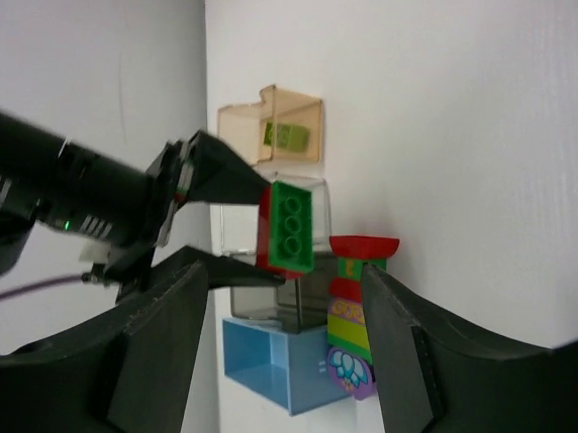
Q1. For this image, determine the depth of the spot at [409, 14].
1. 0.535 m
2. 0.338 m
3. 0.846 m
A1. 2. 0.338 m

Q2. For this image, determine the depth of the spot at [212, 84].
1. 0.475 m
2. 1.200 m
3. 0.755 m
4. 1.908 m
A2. 3. 0.755 m

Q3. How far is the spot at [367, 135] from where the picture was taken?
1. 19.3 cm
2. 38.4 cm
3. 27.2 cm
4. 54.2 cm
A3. 2. 38.4 cm

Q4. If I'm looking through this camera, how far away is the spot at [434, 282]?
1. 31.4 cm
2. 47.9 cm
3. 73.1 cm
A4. 1. 31.4 cm

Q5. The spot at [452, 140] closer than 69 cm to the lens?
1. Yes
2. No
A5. 1. Yes

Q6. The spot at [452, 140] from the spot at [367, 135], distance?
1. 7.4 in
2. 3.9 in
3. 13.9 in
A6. 2. 3.9 in

